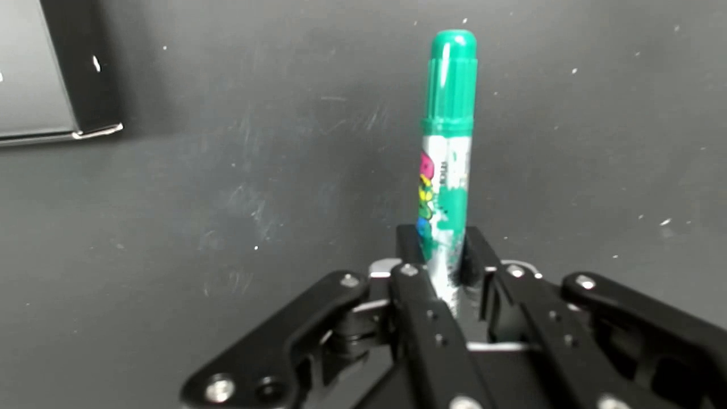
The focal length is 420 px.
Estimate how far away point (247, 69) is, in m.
0.195
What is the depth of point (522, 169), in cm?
21.0
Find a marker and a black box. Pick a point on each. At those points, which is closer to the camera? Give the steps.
Marker: at (447, 122), depth ≈ 14.2 cm
Black box: at (59, 92), depth ≈ 16.7 cm
Comparison: 14.2 < 16.7
Closer to the camera: marker
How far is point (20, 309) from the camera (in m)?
0.242
